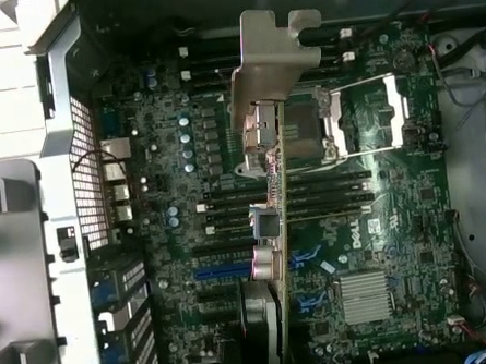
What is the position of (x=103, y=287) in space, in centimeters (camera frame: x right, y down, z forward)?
(-8.9, 6.8, 27.0)

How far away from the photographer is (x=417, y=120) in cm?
40.2

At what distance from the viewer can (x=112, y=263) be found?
0.986ft

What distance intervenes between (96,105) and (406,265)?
0.31 m

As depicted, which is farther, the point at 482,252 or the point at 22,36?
the point at 482,252

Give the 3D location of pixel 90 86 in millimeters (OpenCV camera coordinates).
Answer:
(-119, -75, 342)

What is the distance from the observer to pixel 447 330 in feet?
1.29

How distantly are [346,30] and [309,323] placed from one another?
0.26 meters

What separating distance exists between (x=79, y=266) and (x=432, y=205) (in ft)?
1.03

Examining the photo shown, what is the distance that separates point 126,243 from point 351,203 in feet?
0.67

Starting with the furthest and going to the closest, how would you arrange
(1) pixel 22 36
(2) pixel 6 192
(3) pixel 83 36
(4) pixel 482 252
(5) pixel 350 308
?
1. (4) pixel 482 252
2. (5) pixel 350 308
3. (2) pixel 6 192
4. (3) pixel 83 36
5. (1) pixel 22 36

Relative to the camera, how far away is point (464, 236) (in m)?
0.41

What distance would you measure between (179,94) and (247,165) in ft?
0.29

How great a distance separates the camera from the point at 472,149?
41.9cm

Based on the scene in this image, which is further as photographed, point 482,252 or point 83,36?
point 482,252

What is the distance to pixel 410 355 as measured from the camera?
38.5 centimetres

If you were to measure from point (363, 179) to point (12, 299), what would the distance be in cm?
34.4

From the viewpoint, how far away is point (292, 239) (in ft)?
1.28

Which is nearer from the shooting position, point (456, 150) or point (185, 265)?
point (185, 265)

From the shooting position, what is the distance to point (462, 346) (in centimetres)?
38.4

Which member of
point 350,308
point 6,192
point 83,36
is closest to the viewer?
point 83,36

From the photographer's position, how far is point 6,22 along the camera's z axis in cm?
40.7

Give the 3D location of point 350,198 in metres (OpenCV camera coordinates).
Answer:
(0.097, 0.016, 0.392)
